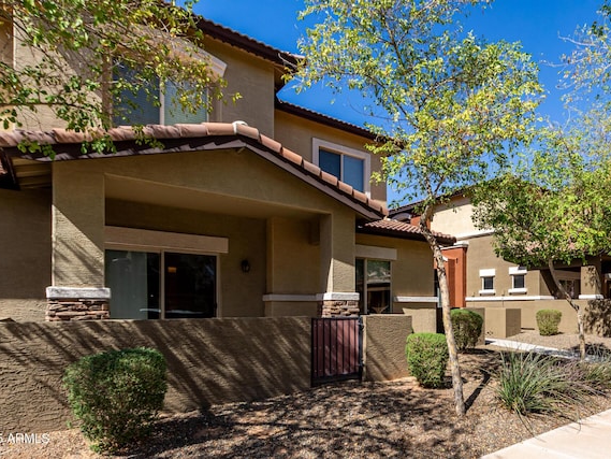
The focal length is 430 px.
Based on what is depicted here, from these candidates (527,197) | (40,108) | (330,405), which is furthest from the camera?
(527,197)

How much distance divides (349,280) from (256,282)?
8.31ft

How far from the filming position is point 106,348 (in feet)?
20.8

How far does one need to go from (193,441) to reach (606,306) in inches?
744

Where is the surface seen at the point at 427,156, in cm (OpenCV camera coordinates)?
(209, -125, 726)

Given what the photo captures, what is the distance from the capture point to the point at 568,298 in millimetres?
11155

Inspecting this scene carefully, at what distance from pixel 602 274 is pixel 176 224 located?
23.8 metres

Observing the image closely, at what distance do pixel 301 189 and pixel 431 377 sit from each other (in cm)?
471

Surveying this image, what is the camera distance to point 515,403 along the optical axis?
6.81 meters

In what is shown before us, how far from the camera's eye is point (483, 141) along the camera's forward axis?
23.9 feet

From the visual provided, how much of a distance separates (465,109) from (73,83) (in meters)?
6.03

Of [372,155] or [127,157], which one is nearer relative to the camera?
[127,157]

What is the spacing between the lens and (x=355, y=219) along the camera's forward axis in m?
10.9

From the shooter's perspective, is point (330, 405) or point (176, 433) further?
point (330, 405)

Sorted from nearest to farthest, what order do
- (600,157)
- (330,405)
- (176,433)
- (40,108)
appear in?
1. (176,433)
2. (330,405)
3. (40,108)
4. (600,157)

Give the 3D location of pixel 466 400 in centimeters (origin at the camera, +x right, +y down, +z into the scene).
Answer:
(281, 297, 740)

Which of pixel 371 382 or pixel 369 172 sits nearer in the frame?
pixel 371 382

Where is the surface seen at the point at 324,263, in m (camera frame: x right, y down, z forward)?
(0.45, 0.80, 9.93)

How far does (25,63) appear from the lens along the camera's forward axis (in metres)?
8.67

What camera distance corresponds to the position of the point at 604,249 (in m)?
11.9

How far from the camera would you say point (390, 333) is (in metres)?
9.51

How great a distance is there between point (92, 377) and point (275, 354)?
11.0 feet

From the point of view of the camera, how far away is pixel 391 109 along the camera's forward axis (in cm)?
799
